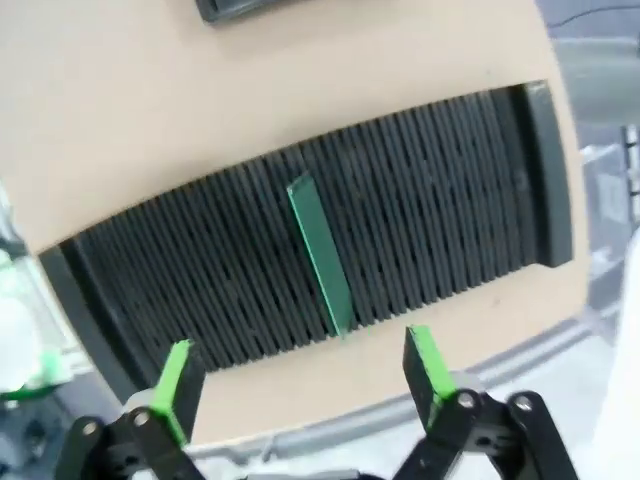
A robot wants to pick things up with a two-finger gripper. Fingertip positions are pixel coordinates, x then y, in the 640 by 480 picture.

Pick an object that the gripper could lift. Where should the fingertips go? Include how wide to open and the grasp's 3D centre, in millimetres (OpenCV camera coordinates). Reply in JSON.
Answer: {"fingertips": [[303, 270], [344, 257]], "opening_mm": 35, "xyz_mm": [3, 14, 287]}

